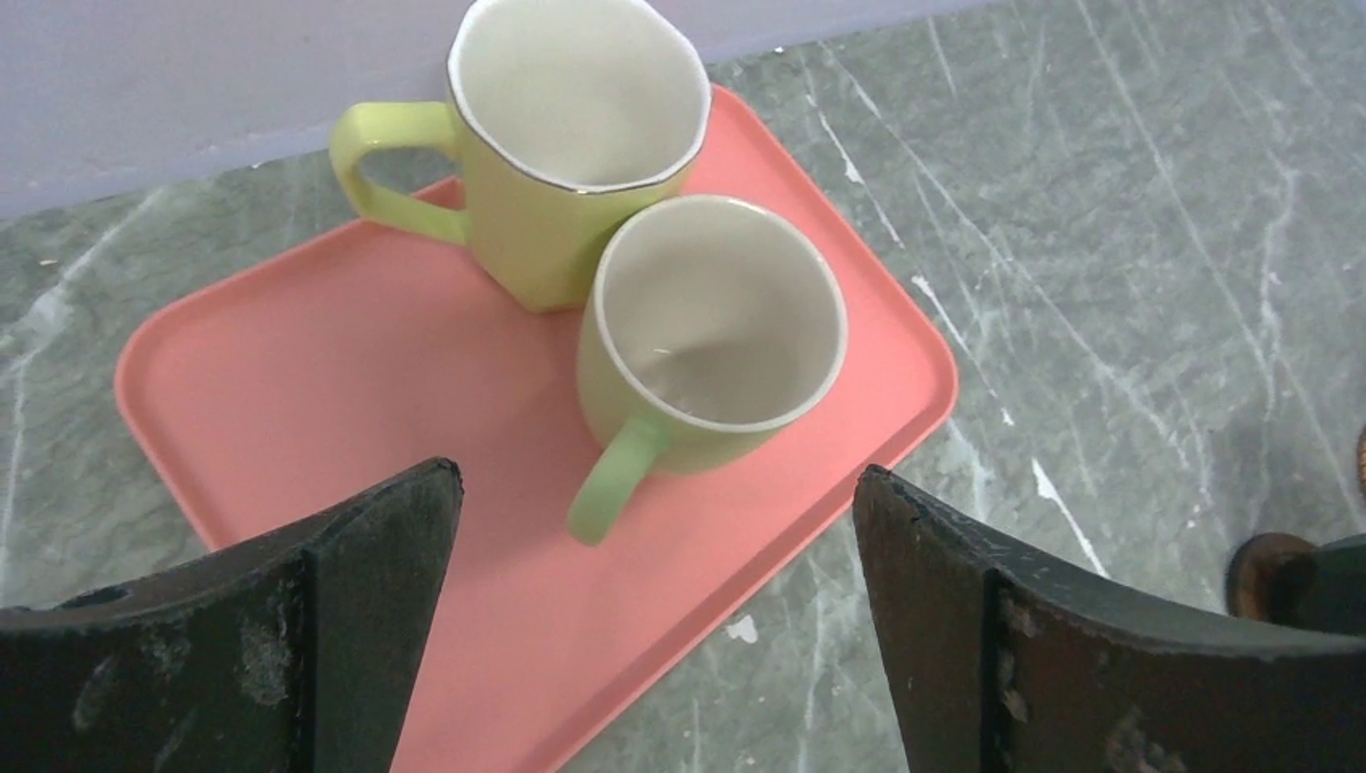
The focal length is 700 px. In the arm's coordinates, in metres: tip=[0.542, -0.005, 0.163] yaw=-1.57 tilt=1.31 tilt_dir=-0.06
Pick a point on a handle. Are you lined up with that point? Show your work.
Handle: at (382, 124)
Going straight down, the gripper lands at: (608, 536)
Error right in the image ≈ -0.078 m
Error up in the image ≈ 0.110 m
Image right, in the arm's axes = (cos(yaw), sin(yaw)) = (cos(-1.57), sin(-1.57)) = (0.001, -1.000)
Image up, in the arm's axes = (-sin(yaw), cos(yaw)) = (1.000, 0.001)
Move = error right × image right + error up × image up = -0.078 × (0.001, -1.000) + 0.110 × (1.000, 0.001) = (0.110, 0.078) m
New position = tip + move = (0.542, -0.005) + (0.110, 0.078) = (0.652, 0.073) m
Distance to move = √(0.110² + 0.078²) = 0.135 m
Lined up (within 0.02 m)? 0.135 ≥ 0.02, so no
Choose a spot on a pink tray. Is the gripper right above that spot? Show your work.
Pink tray: at (353, 363)
Going straight down, the gripper lands at: (608, 536)
Error right in the image ≈ -0.097 m
Error up in the image ≈ 0.077 m
Image right, in the arm's axes = (cos(yaw), sin(yaw)) = (cos(-1.57), sin(-1.57)) = (0.001, -1.000)
Image up, in the arm's axes = (-sin(yaw), cos(yaw)) = (1.000, 0.001)
Move = error right × image right + error up × image up = -0.097 × (0.001, -1.000) + 0.077 × (1.000, 0.001) = (0.077, 0.097) m
New position = tip + move = (0.542, -0.005) + (0.077, 0.097) = (0.619, 0.092) m
Distance to move = √(0.077² + 0.097²) = 0.124 m
Lined up (within 0.02 m)? 0.124 ≥ 0.02, so no
